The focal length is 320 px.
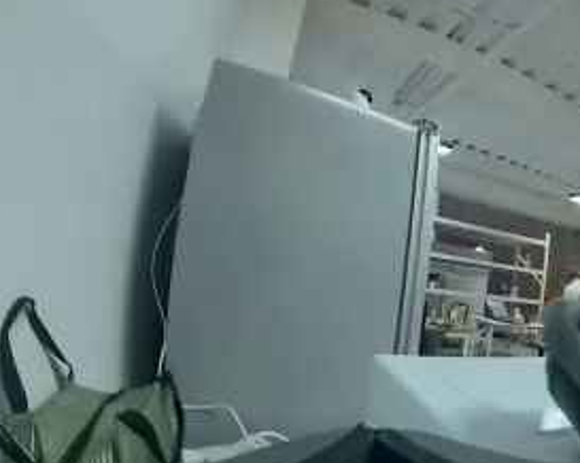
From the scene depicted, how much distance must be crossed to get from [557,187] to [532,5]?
358.6 centimetres

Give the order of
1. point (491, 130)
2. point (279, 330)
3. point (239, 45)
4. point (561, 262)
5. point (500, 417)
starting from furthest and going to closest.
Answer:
point (561, 262)
point (491, 130)
point (239, 45)
point (279, 330)
point (500, 417)

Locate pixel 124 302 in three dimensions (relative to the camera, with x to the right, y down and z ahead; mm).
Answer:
(-382, 154, 712)

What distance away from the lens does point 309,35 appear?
2658 millimetres

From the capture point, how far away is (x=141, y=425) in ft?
1.087

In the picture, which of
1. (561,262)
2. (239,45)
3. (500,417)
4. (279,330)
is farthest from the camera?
(561,262)

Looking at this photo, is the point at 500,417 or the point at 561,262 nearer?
the point at 500,417

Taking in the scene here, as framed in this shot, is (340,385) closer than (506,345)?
Yes

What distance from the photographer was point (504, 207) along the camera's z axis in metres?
4.265

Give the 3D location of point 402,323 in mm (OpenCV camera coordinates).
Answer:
(279, 235, 747)

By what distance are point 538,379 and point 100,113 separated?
2.552ft

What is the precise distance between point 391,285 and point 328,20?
7.462 feet

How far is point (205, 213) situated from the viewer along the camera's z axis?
2.219 feet

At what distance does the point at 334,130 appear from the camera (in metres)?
0.754

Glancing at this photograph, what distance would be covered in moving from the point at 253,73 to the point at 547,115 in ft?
10.086

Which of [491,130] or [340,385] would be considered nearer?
[340,385]

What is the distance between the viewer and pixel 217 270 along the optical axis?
67.4 centimetres

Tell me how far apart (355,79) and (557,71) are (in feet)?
6.484

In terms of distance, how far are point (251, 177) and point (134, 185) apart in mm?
269

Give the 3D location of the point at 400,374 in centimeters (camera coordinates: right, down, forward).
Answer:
(11.9, 16.3, 32.1)

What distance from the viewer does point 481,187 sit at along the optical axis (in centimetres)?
428.3

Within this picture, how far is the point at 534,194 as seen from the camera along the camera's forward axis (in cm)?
416.6

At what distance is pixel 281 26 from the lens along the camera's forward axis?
1454mm
